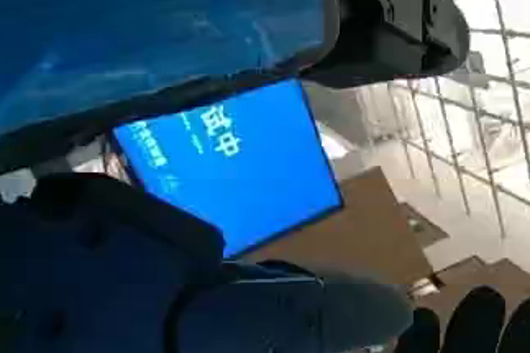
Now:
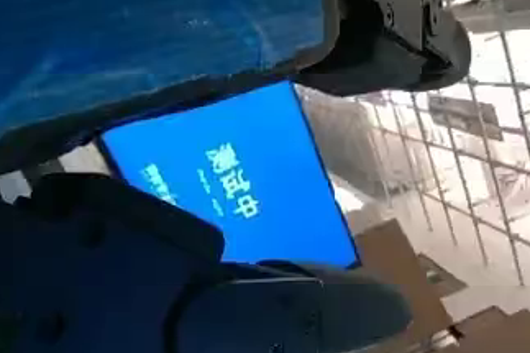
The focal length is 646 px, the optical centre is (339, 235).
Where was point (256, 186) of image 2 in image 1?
[239, 123]
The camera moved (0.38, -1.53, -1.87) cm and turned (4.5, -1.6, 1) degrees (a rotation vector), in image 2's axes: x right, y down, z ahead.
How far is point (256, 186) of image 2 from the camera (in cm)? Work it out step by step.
In image 1: (239, 123)
Lens distortion: small
With the camera's turn undone = (239, 123) rotated by (-4.5, 1.6, -1) degrees = (257, 177)
Parallax in y = 177 − 186 = -9 px, too small to triangulate
Depth by eye ≈ 111.2 cm
